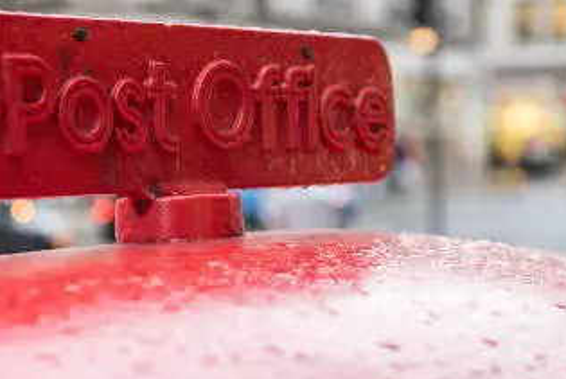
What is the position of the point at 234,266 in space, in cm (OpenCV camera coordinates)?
(-6, 10, 169)

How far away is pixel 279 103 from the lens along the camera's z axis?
2.05 m

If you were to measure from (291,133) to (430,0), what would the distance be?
1474 centimetres

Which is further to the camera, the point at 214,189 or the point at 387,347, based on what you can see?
the point at 214,189

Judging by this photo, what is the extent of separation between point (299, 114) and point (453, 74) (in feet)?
141

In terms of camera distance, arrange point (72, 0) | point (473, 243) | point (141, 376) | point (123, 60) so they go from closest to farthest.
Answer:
point (141, 376)
point (123, 60)
point (473, 243)
point (72, 0)

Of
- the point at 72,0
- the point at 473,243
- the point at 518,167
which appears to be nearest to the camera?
the point at 473,243

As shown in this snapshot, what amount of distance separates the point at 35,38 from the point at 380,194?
32635mm

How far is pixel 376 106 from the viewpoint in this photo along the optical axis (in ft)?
7.38

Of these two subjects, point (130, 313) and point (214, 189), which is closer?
point (130, 313)

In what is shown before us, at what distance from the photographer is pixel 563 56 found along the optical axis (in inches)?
2310

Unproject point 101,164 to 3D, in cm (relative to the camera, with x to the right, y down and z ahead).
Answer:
(-25, -3, 181)

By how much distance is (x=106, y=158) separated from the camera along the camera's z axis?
71.5 inches

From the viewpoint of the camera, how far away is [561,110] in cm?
5814

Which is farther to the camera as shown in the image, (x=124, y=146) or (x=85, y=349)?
(x=124, y=146)

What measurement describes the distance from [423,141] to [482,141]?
5099 millimetres

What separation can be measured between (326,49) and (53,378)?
1023 mm

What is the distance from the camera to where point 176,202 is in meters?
1.91

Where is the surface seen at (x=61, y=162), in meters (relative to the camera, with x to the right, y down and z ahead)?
(-0.29, -0.04, 1.75)

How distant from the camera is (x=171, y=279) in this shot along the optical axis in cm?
159

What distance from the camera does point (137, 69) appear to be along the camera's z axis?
1.83 meters

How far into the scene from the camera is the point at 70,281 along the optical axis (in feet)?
5.21

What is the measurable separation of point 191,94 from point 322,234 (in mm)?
436
